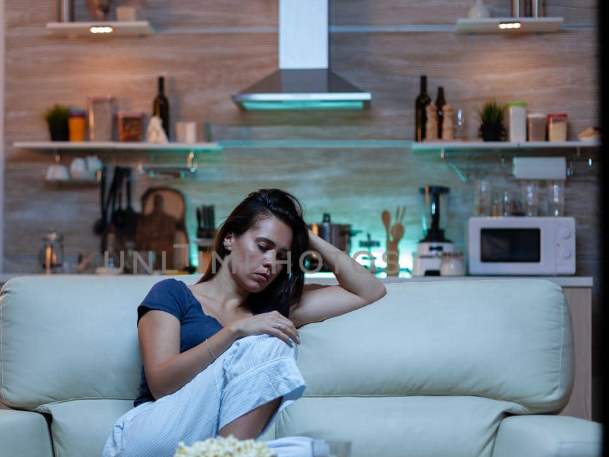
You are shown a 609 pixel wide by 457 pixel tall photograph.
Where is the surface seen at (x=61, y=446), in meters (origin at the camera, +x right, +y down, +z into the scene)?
(-0.60, 0.54, 2.38)

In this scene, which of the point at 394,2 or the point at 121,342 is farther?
the point at 394,2

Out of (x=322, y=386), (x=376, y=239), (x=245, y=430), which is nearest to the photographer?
(x=245, y=430)

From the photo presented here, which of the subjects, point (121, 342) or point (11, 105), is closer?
point (121, 342)

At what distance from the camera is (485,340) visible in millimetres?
2512

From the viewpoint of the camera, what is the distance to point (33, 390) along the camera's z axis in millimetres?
2398

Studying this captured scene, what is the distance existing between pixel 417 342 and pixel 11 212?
334cm

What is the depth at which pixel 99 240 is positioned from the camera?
527cm

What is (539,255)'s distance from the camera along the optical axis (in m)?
4.78

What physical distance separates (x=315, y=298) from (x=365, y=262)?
255 cm

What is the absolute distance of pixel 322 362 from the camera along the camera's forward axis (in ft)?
8.27

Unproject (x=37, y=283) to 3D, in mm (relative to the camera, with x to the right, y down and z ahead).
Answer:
(-699, 144, 2524)

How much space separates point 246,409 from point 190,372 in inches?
7.0

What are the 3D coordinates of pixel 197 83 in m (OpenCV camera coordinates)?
(-0.58, -0.78, 5.30)

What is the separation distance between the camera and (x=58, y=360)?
2.43 meters

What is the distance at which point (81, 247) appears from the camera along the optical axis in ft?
17.3

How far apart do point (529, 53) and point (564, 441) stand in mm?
3671

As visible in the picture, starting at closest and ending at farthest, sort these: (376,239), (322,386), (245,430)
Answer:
(245,430)
(322,386)
(376,239)

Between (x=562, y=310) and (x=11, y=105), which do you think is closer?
(x=562, y=310)

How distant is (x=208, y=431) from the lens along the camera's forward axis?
7.05ft

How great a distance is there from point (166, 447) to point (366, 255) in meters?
3.07

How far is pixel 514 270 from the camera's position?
4783 millimetres

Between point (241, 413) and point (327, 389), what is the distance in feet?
1.44
